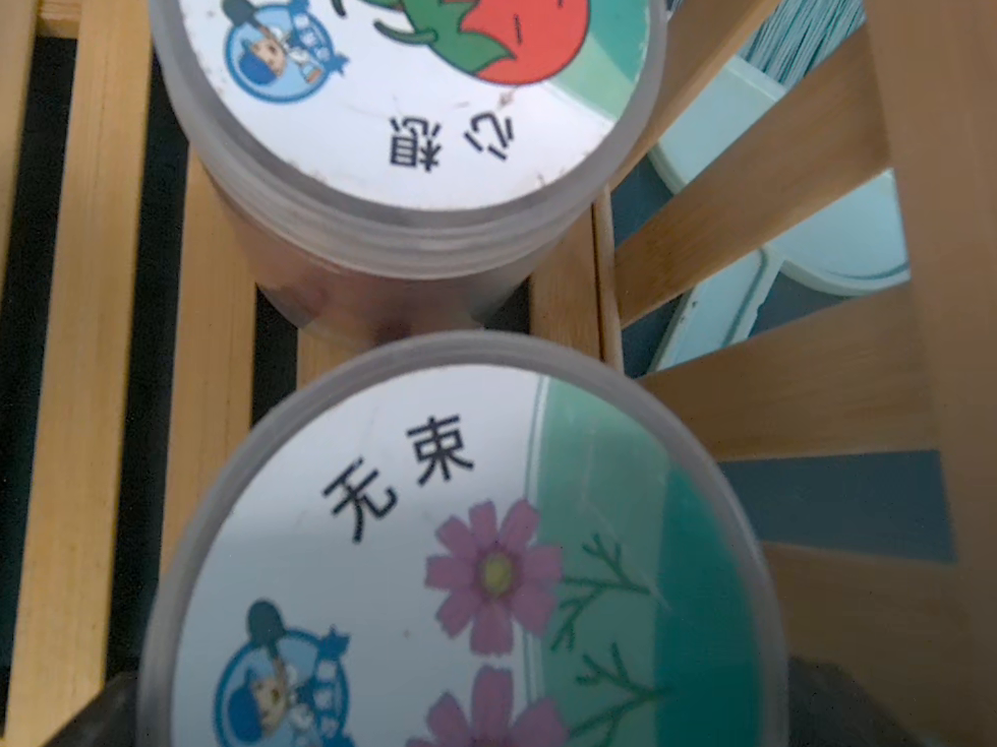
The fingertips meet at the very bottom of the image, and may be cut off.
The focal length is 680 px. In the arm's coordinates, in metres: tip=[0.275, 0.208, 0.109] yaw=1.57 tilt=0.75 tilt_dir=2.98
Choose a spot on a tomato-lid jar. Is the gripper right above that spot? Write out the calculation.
Tomato-lid jar: at (404, 40)
Going straight down, the gripper lands at: (456, 717)
Error right in the picture: about -0.011 m
Error up in the picture: about 0.093 m
Picture right, in the arm's axes = (cos(yaw), sin(yaw)) = (cos(1.57), sin(1.57)) = (0.001, 1.000)
Picture up, in the arm's axes = (-sin(yaw), cos(yaw)) = (-1.000, 0.001)
Move = error right * picture right + error up * picture up = -0.011 * (0.001, 1.000) + 0.093 * (-1.000, 0.001) = (-0.093, -0.011) m
Target = tip + move = (0.275, 0.208) + (-0.093, -0.011) = (0.182, 0.197) m
Length of the move = sqrt((-0.093)^2 + (-0.011)^2) = 0.094 m
Lined up (within 0.02 m)? 0.094 >= 0.02, so no
